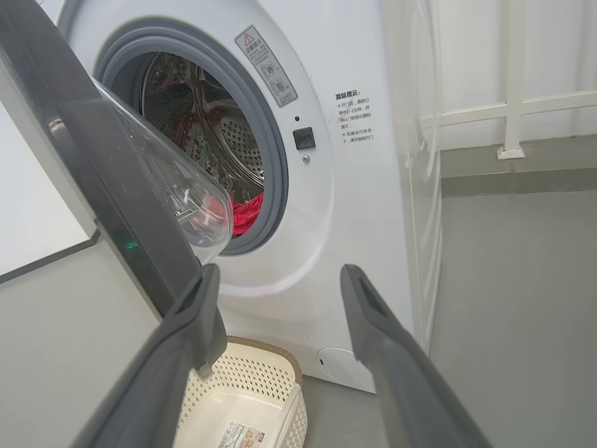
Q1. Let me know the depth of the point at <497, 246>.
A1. 30.2 inches

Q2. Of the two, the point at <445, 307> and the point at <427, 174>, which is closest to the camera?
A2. the point at <427, 174>

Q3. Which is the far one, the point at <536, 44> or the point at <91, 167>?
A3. the point at <536, 44>

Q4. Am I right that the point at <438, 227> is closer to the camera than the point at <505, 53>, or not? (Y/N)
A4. Y

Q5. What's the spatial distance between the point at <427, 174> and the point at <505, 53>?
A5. 25.5 inches

